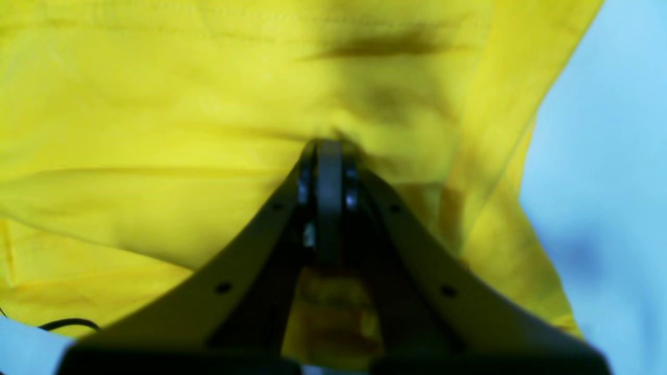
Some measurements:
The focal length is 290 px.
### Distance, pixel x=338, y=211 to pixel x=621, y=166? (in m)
Close to 0.112 m.

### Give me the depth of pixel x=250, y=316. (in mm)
60 mm from the camera.

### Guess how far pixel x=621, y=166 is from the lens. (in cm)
Depth: 10.9 cm.

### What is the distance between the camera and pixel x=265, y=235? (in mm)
I'd say 74 mm.

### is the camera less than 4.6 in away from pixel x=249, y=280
Yes

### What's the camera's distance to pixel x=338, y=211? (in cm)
Close to 9.2 cm.

